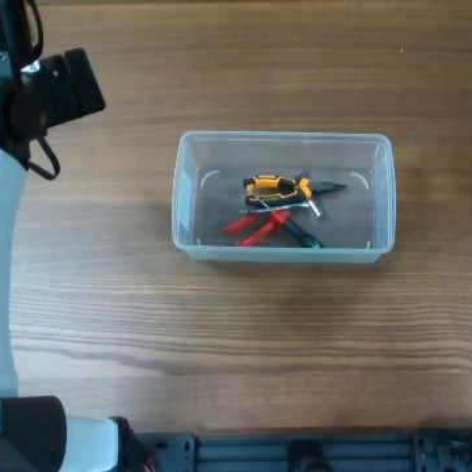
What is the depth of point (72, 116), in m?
0.628
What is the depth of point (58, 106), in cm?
62.2
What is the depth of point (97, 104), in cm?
64.9
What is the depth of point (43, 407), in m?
0.448
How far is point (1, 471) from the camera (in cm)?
43.7
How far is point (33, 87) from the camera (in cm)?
53.7
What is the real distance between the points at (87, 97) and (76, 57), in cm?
4.3
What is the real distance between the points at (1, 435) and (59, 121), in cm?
35.1
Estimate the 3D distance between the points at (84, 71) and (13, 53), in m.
0.134
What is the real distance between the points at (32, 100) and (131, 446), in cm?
41.9
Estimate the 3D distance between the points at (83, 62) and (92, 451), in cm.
40.9
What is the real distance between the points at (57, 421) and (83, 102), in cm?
34.0
